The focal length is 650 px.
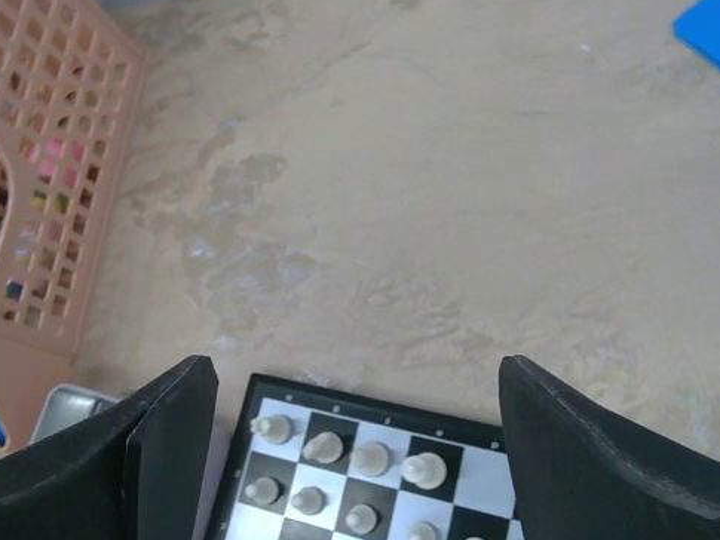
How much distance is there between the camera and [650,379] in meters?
0.357

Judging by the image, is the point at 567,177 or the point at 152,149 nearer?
the point at 567,177

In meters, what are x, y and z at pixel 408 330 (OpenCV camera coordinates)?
(0.031, 0.038, 0.404)

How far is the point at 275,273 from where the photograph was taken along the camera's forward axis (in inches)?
17.43

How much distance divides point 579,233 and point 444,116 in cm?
12.4

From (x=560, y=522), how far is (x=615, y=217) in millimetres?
323

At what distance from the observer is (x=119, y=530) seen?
89 mm

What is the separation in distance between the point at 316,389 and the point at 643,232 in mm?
218

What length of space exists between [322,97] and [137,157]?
155 mm

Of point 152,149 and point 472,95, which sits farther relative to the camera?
point 152,149

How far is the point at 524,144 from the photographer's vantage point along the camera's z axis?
0.424 meters

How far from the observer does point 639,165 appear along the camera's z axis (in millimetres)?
399

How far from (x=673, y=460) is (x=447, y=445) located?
28.5 cm

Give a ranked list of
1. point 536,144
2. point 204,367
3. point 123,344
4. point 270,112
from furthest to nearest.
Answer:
point 270,112
point 123,344
point 536,144
point 204,367

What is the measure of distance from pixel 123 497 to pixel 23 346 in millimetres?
377

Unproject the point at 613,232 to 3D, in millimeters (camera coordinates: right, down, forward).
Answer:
(153, -23, 390)

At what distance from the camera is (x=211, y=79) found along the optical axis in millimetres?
514

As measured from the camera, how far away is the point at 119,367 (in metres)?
0.453

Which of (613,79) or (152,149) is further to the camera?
(152,149)

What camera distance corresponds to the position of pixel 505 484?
0.344 meters

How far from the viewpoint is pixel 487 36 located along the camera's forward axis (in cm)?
45.8

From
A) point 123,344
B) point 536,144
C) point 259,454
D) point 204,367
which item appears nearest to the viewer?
point 204,367

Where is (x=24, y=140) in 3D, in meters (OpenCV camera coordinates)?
(-0.219, -0.085, 0.424)
